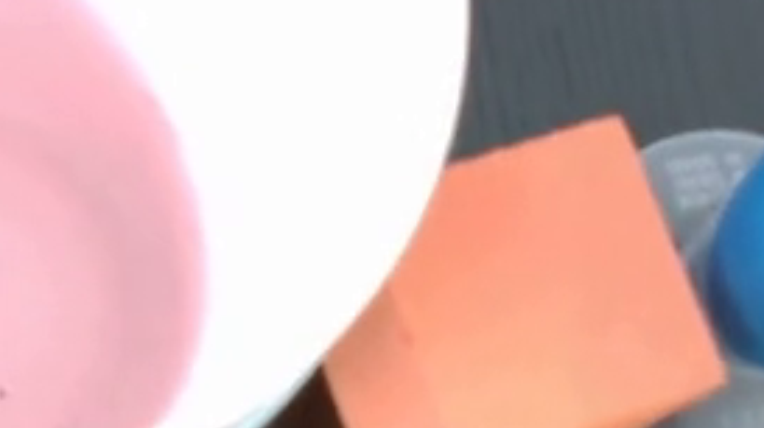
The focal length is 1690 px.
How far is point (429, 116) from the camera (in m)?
0.124
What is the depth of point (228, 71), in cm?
16.7
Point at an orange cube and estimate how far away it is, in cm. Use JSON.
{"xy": [535, 334], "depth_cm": 18.8}
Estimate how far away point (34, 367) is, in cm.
19.6
